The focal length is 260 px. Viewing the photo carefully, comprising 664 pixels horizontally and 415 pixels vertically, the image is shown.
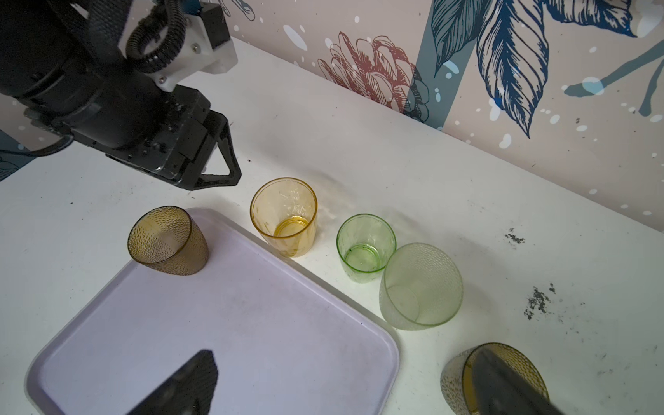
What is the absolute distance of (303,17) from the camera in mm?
544

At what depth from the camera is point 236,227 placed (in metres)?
0.42

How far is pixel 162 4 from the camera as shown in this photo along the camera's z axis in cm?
18.3

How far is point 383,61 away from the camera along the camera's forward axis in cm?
50.8

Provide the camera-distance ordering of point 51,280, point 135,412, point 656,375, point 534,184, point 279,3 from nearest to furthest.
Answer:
point 135,412, point 656,375, point 51,280, point 534,184, point 279,3

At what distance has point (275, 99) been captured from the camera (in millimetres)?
561

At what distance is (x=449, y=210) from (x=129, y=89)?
41.6 centimetres

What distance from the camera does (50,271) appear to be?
39.4 cm

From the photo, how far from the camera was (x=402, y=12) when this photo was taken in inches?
17.06

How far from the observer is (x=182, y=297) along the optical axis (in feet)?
1.21

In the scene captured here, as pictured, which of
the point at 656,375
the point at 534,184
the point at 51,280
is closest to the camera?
the point at 656,375

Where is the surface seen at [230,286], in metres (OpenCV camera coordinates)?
(-0.140, 0.104, 0.372)

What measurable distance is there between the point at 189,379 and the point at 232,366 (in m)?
0.29

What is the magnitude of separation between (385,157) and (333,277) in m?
0.23

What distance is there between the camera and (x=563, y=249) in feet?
1.26

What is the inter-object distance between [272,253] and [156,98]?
0.24 m

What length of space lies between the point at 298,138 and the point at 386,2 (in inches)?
10.24

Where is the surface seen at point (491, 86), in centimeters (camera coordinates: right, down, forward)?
(26.5, -18.8, 42.5)

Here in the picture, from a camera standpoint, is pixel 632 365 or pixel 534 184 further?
pixel 534 184

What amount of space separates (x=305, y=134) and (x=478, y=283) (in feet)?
1.25

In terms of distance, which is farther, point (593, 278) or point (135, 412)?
point (593, 278)

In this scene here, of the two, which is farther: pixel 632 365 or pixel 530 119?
pixel 530 119

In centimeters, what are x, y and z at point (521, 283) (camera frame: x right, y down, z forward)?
(27.4, 10.3, 36.4)
